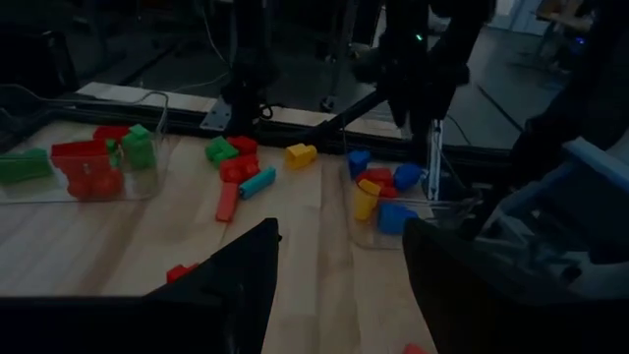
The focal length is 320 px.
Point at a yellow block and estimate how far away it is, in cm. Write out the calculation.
Pixel: (300, 152)
Edge pixels: (286, 156), (315, 156)
Size in pixels = 315 - 286 = 29 px
Real size ≈ 5.6 cm
Depth = focal length * real size / size in pixels = 320 * 5.6 / 29 = 61.8 cm
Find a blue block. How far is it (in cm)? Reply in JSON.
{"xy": [262, 180], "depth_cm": 52.8}
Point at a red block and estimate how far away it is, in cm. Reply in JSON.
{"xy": [228, 201], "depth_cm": 48.4}
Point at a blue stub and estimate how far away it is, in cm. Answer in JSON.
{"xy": [359, 157], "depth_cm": 58.7}
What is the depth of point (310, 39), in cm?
354.4
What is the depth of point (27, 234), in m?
0.401
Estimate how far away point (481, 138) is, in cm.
258.9
